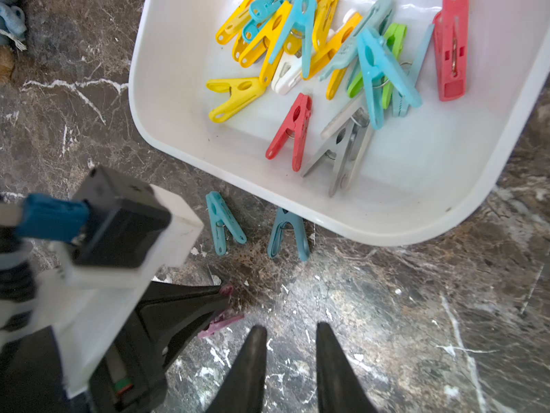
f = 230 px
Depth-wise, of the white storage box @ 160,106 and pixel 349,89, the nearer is pixel 349,89.
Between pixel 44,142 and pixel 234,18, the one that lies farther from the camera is pixel 44,142.
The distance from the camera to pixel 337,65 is 15.0 centimeters.
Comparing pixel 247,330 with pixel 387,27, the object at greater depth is pixel 247,330.
